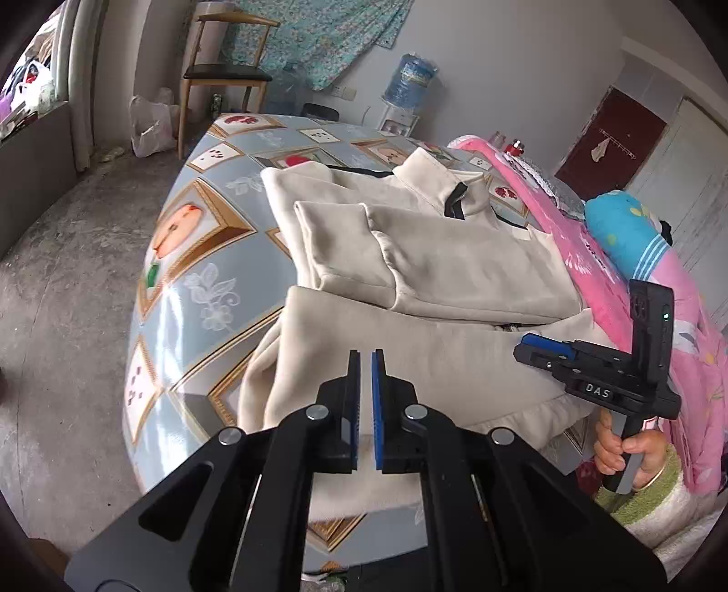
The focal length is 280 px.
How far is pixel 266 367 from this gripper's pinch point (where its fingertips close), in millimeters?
63

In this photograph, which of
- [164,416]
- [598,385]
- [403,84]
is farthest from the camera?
[403,84]

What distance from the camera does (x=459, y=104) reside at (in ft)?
5.831

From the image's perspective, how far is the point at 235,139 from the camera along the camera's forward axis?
33.4cm

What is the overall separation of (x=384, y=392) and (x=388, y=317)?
0.364ft

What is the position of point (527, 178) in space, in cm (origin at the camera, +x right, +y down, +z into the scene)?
(57.9, -40.0, 83.1)

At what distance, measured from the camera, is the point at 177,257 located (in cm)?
19.5

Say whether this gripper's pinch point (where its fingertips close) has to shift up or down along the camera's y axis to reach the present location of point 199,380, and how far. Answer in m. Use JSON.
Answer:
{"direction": "down", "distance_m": 0.020}

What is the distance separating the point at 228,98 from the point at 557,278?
1.898m

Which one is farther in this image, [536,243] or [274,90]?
[274,90]

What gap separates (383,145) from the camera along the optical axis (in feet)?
1.693

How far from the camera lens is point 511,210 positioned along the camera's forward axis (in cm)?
53.2

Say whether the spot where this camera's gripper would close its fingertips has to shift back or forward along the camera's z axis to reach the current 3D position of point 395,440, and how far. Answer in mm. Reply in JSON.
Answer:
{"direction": "back", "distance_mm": 60}

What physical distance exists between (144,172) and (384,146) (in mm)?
1076

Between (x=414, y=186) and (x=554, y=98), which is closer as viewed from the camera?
(x=414, y=186)

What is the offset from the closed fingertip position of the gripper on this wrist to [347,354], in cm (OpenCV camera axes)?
(-1.1, 0.5, 3.7)

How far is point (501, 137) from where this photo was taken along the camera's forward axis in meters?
1.111

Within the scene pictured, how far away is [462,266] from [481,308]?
0.075m

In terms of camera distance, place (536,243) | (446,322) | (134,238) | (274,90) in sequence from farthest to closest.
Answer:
(274,90) → (134,238) → (536,243) → (446,322)

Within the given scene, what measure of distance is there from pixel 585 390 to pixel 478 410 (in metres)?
0.090

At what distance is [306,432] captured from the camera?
69 mm

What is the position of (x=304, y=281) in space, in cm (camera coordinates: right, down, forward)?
(-4.5, -0.6, 20.1)

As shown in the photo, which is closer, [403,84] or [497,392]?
[497,392]

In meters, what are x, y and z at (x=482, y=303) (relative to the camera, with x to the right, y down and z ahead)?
(0.113, 0.013, 0.257)

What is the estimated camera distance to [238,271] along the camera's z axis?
200 mm

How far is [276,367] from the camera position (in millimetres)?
155

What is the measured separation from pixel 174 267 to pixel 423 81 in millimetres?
1890
